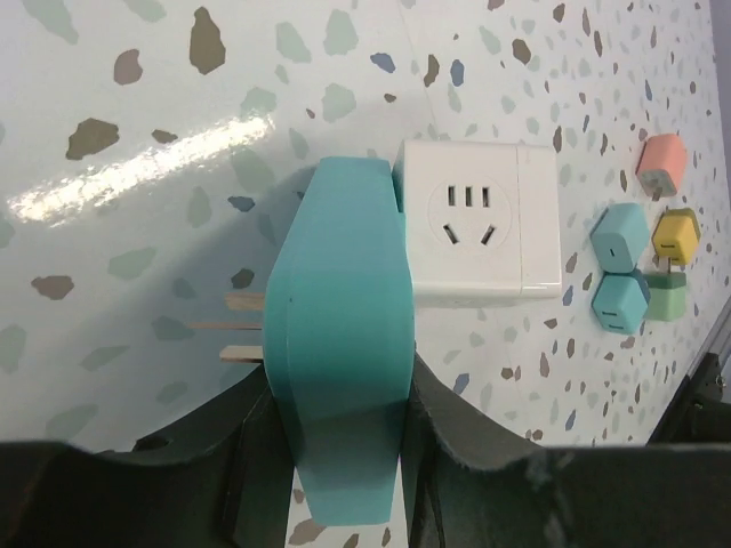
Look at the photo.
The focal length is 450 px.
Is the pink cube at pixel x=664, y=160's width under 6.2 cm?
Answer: Yep.
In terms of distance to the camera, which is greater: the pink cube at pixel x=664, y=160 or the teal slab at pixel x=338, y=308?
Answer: pink cube
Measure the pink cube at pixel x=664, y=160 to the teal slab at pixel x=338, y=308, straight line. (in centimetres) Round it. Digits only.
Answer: 43
